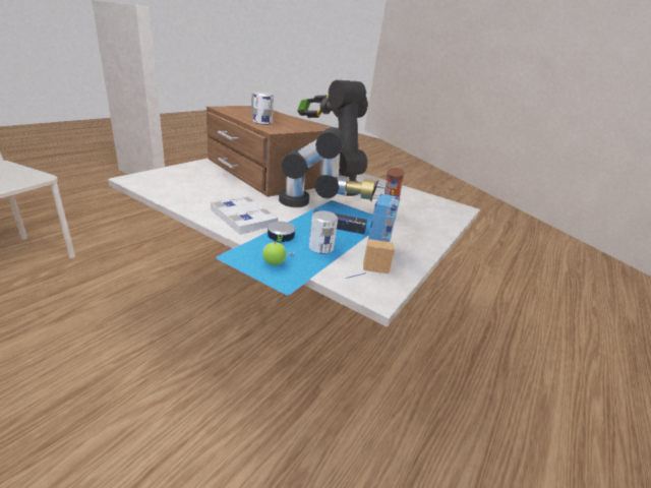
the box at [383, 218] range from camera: 1.03 m
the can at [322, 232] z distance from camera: 1.03 m
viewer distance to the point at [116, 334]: 1.56 m
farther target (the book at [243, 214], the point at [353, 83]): the point at [353, 83]
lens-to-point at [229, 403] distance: 1.34 m
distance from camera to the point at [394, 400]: 1.44 m
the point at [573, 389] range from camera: 1.60 m
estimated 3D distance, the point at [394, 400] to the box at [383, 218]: 0.81 m
